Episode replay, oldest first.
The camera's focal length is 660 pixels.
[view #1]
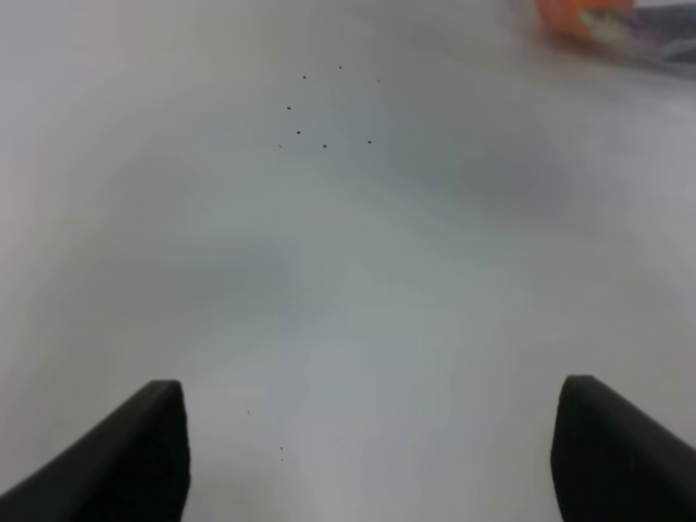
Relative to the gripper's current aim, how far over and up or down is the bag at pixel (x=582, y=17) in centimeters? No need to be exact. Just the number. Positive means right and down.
(+14, -6)
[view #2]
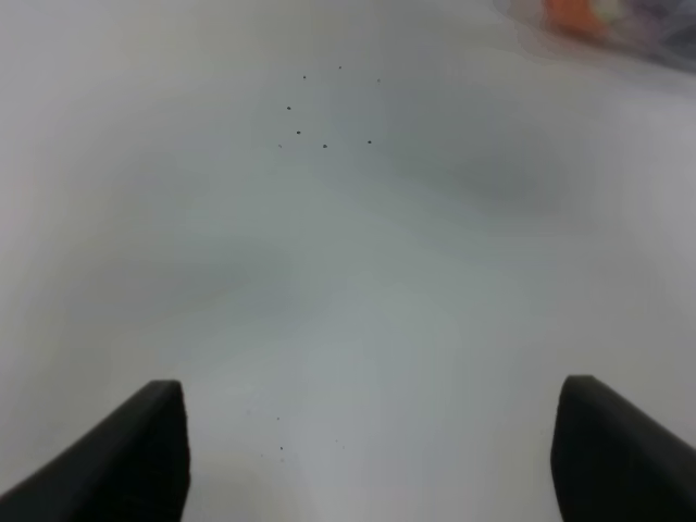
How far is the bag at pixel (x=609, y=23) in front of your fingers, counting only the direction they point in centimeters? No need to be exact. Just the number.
33
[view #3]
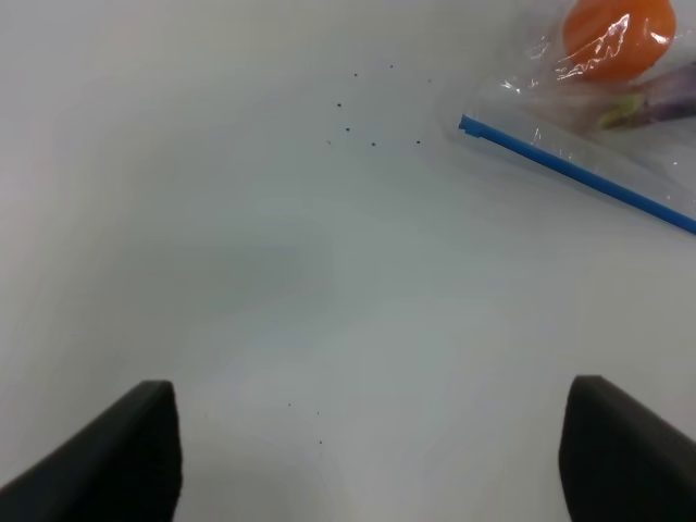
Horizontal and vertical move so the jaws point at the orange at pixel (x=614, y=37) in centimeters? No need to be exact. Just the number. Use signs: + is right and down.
(+14, -5)
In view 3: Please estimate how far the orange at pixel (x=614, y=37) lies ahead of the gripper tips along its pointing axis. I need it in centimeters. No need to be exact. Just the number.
29
